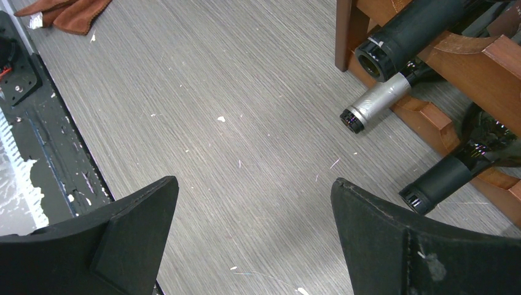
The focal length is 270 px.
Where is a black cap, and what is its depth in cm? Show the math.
Pixel: (351, 122)
Edges: (343, 112), (360, 131)
Apparent size = √((360 - 343)² + (131 - 112)²) = 25 px
Physical size ≈ 2.6 cm
Distance = focal length × physical size / apparent size = 270 × 2.6 / 25 = 28.1 cm
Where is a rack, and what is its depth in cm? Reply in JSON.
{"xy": [458, 55], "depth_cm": 16.1}
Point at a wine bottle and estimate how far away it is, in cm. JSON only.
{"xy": [427, 16], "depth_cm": 15.5}
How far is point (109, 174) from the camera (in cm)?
38.2
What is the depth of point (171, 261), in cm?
33.5
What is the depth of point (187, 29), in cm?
38.8
